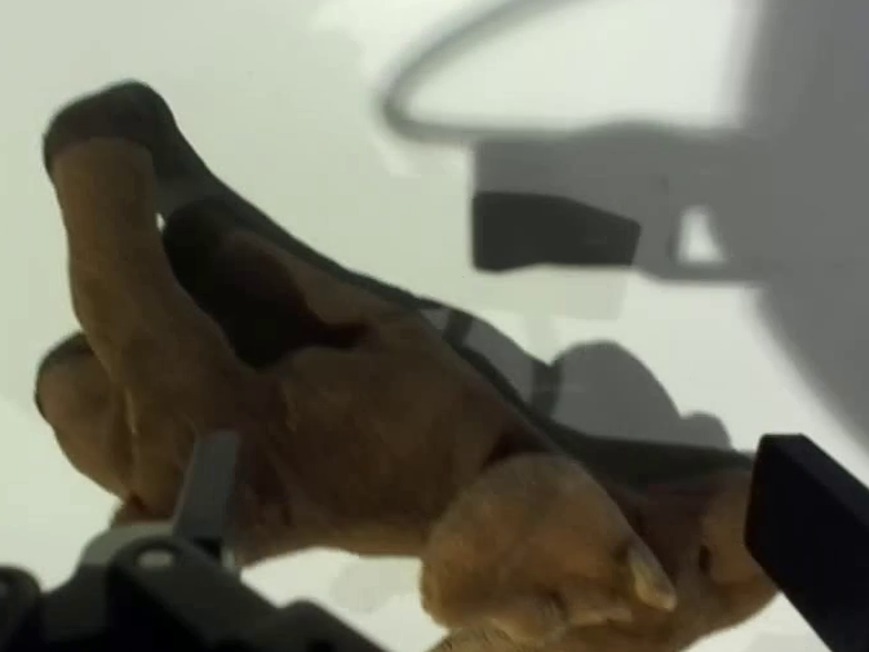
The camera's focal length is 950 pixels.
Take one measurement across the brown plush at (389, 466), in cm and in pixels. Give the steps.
Real size: about 18.3 cm
Opposite edges: (69, 266), (680, 649)
Size in the image = sqrt((680 - 69)^2 + (649 - 266)^2) = 721 px
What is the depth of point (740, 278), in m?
0.242
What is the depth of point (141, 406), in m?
0.224
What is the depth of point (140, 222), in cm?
24.9
